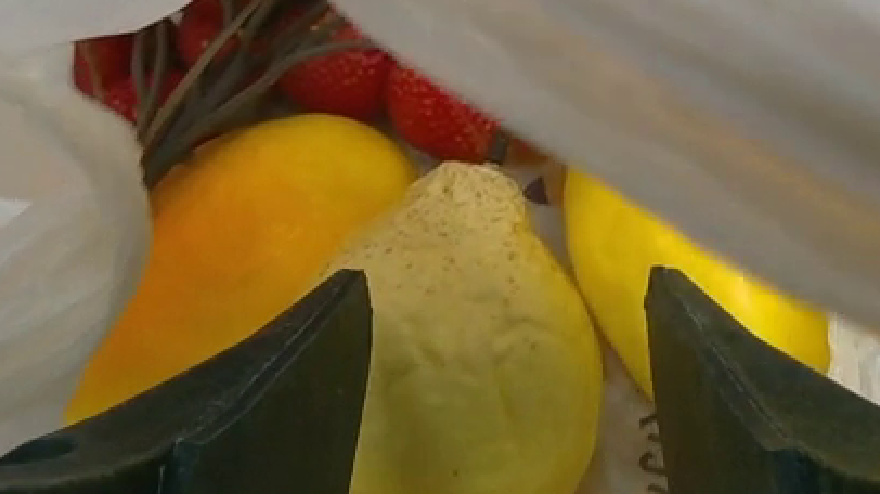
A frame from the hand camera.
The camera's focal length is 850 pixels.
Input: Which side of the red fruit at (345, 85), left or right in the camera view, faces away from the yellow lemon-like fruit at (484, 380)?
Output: left
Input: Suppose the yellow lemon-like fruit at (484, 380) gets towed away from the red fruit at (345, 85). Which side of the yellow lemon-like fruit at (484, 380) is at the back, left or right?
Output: left
